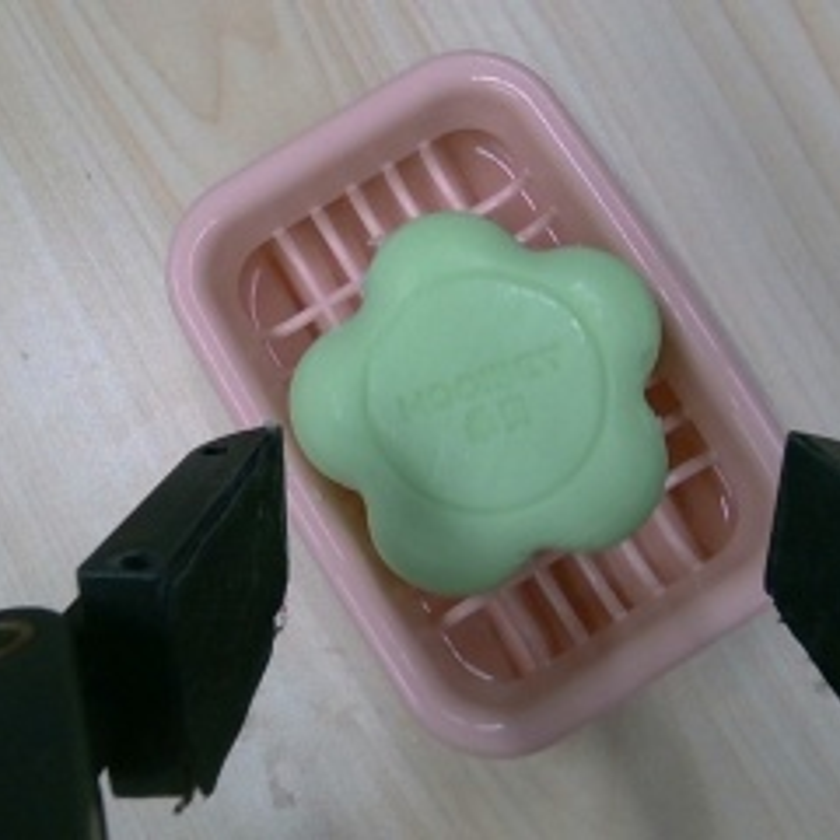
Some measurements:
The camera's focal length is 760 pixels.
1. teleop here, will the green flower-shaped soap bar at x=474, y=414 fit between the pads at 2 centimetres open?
No.
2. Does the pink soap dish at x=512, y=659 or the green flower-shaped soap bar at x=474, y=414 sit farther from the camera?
pink soap dish
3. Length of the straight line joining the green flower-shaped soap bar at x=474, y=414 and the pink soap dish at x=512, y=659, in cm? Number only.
5.8
